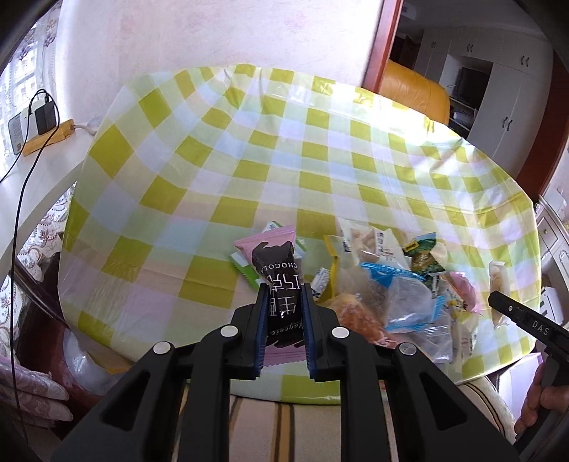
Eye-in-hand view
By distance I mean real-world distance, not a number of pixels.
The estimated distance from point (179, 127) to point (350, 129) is 0.40 m.
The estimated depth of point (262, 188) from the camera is 0.34 m.
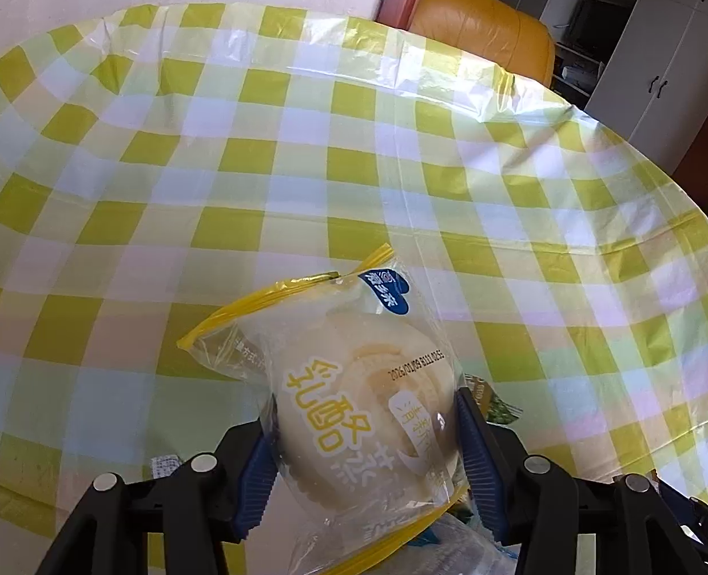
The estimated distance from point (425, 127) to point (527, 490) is 0.45 m.
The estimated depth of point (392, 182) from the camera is 0.37 m.
